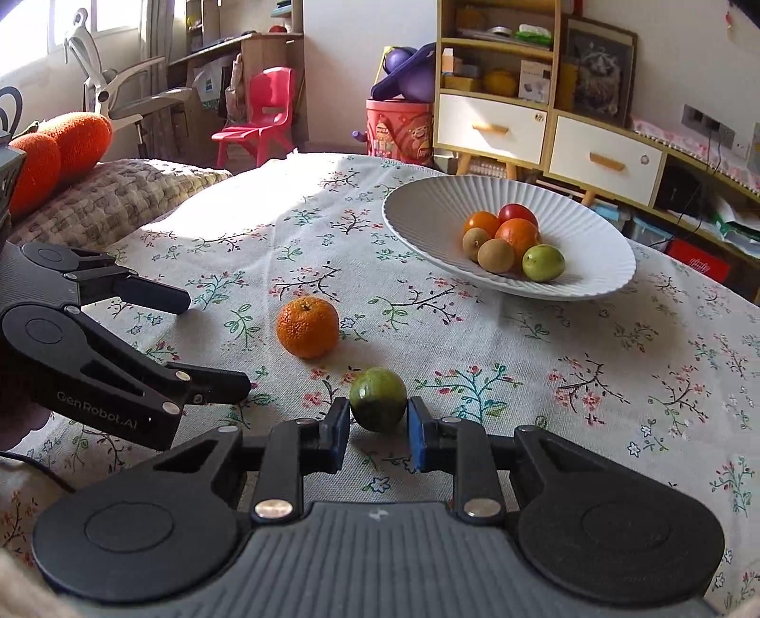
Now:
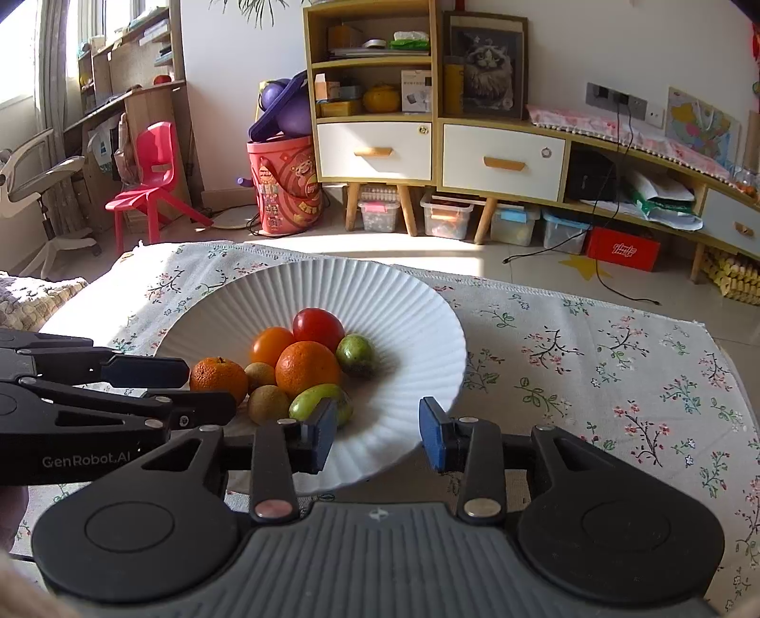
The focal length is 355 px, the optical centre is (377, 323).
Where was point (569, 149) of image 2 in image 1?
[665, 161]
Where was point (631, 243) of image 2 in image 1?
[706, 260]
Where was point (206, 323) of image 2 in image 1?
[418, 199]
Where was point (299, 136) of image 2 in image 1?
[418, 102]
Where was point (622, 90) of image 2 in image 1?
[715, 117]
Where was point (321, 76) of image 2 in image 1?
[449, 50]
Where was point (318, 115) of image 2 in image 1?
[442, 86]
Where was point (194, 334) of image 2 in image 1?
[411, 203]
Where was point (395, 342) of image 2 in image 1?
[574, 243]
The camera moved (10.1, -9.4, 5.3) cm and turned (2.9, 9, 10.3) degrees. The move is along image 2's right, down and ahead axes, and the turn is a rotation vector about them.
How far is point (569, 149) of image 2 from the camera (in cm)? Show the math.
Same point in image 1: (665, 161)
Lens distortion: too large to triangulate
Depth by eye ≈ 80.0 cm
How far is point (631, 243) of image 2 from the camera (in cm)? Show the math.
Same point in image 1: (706, 260)
Lens distortion: too large to triangulate
Depth by eye ≈ 92.7 cm
